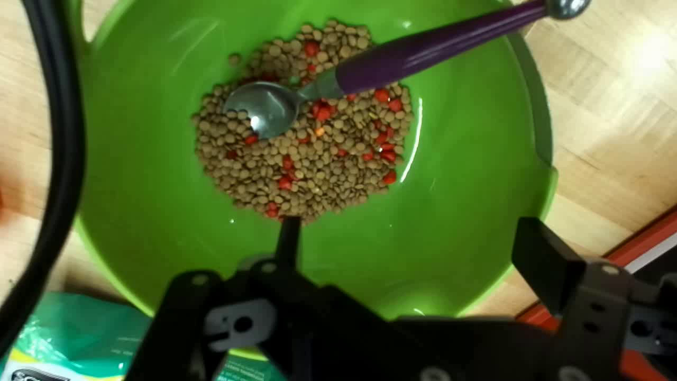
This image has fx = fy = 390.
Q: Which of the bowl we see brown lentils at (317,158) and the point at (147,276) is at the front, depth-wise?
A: Going with the point at (147,276).
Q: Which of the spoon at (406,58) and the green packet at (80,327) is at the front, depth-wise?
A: Going with the spoon.
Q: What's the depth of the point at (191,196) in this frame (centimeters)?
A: The depth is 21.5cm.
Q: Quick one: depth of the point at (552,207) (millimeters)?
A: I'd say 271mm.
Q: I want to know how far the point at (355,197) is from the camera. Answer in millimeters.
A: Estimated at 238mm.
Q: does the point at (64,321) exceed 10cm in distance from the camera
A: Yes
